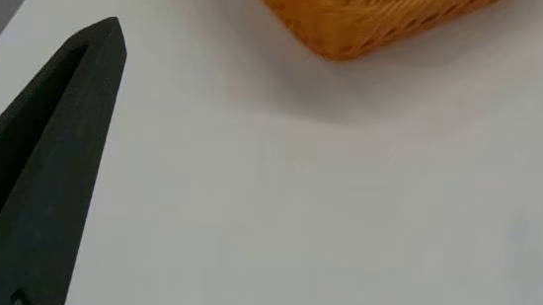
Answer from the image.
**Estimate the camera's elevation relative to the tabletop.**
The lens's height over the tabletop is 33.3 centimeters.

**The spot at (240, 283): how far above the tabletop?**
The spot at (240, 283) is 0.0 centimeters above the tabletop.

